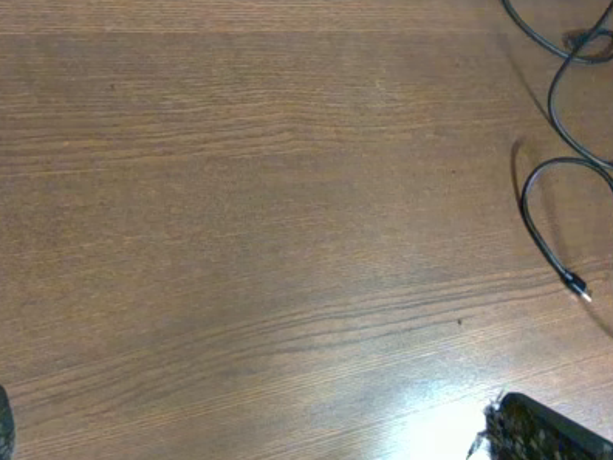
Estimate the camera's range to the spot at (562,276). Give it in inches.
21
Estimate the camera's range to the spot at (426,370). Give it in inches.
18
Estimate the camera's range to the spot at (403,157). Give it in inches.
19
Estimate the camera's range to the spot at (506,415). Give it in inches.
4
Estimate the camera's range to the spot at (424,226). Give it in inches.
18
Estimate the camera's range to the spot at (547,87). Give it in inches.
22
